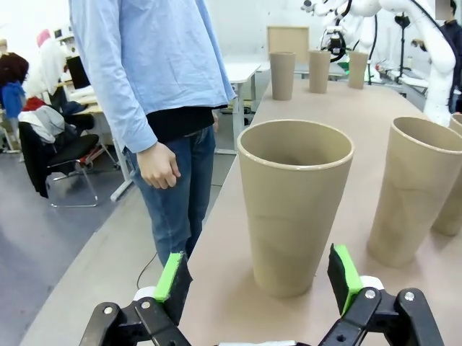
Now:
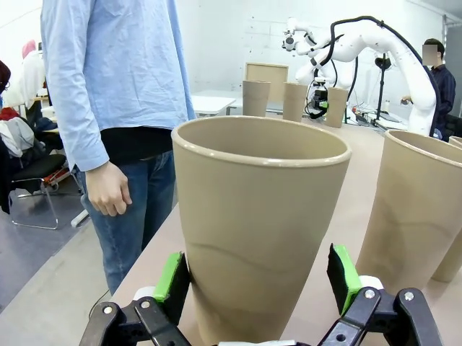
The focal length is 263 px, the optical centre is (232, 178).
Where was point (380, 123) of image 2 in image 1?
[403, 80]
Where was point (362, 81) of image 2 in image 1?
[383, 37]
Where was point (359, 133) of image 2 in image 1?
[380, 98]
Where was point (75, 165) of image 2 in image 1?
[125, 147]
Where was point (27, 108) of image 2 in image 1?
[51, 94]
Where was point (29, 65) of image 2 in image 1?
[47, 53]
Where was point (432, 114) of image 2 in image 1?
[452, 76]
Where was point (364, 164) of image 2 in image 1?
[386, 129]
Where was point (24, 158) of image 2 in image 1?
[57, 143]
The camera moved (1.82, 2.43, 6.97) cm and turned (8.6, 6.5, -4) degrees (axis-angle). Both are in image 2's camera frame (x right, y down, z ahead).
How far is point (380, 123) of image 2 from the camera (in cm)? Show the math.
In image 1: (403, 80)
Lens distortion: too large to triangulate
Depth by eye ≈ 204.3 cm
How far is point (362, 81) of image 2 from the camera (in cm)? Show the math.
In image 1: (383, 37)
Lens distortion: too large to triangulate
Depth by eye ≈ 271.3 cm
